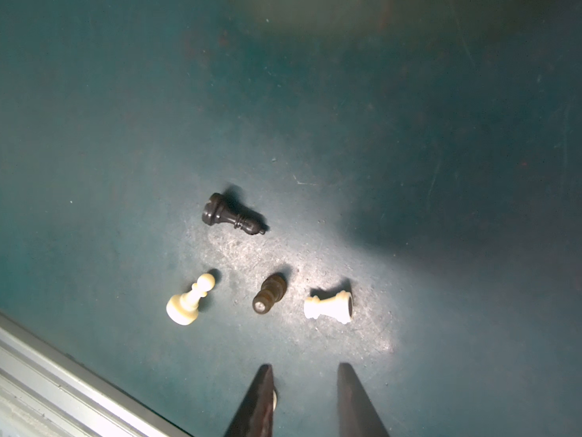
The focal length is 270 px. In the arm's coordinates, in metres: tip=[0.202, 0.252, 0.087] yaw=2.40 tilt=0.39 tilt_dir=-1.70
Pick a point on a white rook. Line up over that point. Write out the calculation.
White rook: at (330, 307)
Spot straight below the gripper: (325, 303)
Error right in the image ≈ 0.004 m
Error up in the image ≈ -0.001 m
Image right, in the arm's axes = (cos(yaw), sin(yaw)) = (cos(2.40), sin(2.40)) = (-0.737, 0.675)
Image up, in the arm's axes = (-sin(yaw), cos(yaw)) = (-0.675, -0.737)
Move = error right × image right + error up × image up = 0.004 × (-0.737, 0.675) + (-0.001) × (-0.675, -0.737) = (-0.002, 0.003) m
Target = tip + move = (0.202, 0.252) + (-0.002, 0.003) = (0.200, 0.255) m
Length of the move = √((-0.002)² + 0.003²) = 0.004 m
Lined up already (within 0.02 m)? 0.004 < 0.02, so yes
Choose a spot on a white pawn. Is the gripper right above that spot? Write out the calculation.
White pawn: at (190, 303)
Spot straight below the gripper: (325, 303)
Error right in the image ≈ -0.091 m
Error up in the image ≈ -0.007 m
Image right, in the arm's axes = (cos(yaw), sin(yaw)) = (cos(2.40), sin(2.40)) = (-0.737, 0.675)
Image up, in the arm's axes = (-sin(yaw), cos(yaw)) = (-0.675, -0.737)
Move = error right × image right + error up × image up = -0.091 × (-0.737, 0.675) + (-0.007) × (-0.675, -0.737) = (0.072, -0.056) m
Target = tip + move = (0.202, 0.252) + (0.072, -0.056) = (0.274, 0.196) m
Length of the move = √(0.072² + (-0.056)²) = 0.091 m
Lined up (within 0.02 m)? 0.091 ≥ 0.02, so no
